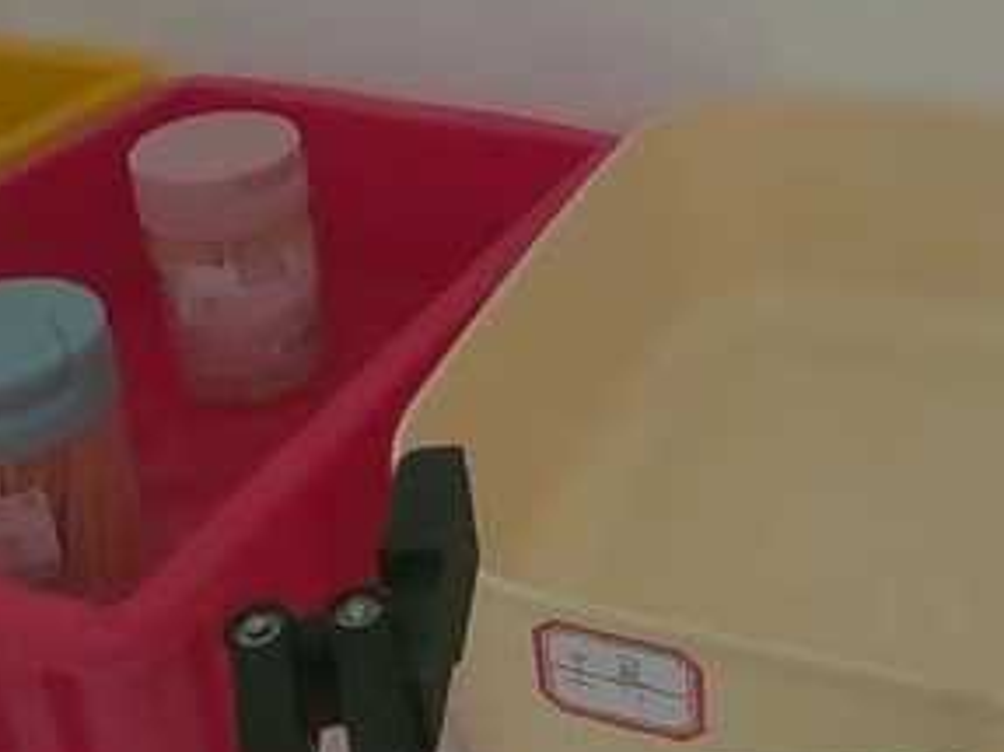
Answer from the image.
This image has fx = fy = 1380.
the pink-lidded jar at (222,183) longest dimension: 0.09 metres
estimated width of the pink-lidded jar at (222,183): 0.05 metres
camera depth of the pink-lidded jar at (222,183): 0.39 metres
